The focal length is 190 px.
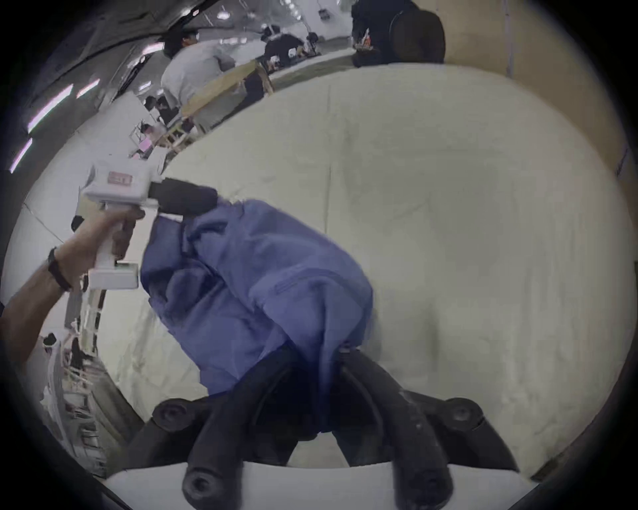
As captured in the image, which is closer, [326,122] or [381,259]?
[381,259]

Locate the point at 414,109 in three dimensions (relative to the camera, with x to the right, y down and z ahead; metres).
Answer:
(0.167, -0.257, 0.239)

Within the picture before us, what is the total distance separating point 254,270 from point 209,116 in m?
1.11

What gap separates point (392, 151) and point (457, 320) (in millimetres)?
203

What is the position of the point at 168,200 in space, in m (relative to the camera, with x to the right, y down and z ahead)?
(-0.240, -0.089, 0.231)

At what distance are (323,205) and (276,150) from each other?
186 mm

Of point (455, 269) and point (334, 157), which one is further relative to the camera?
point (334, 157)

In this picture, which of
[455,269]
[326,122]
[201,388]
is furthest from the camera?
[326,122]

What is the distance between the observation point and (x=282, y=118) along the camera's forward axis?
387 mm

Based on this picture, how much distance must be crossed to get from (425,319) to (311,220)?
14.3cm

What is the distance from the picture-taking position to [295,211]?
0.687ft

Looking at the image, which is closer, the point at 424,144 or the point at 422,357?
the point at 422,357

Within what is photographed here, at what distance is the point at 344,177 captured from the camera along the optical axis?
20.9 cm

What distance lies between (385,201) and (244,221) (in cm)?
14.6

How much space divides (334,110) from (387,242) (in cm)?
33.1

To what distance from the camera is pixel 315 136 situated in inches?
10.97

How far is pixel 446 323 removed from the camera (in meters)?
0.11

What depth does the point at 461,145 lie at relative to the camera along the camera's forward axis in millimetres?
173

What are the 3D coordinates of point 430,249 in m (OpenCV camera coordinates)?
(0.092, -0.005, 0.139)

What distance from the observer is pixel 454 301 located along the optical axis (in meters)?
0.12

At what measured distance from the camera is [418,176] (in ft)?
0.57

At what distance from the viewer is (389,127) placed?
0.752 ft

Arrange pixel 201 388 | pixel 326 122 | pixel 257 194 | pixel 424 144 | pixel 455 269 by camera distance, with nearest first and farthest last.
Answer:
pixel 455 269, pixel 201 388, pixel 424 144, pixel 257 194, pixel 326 122
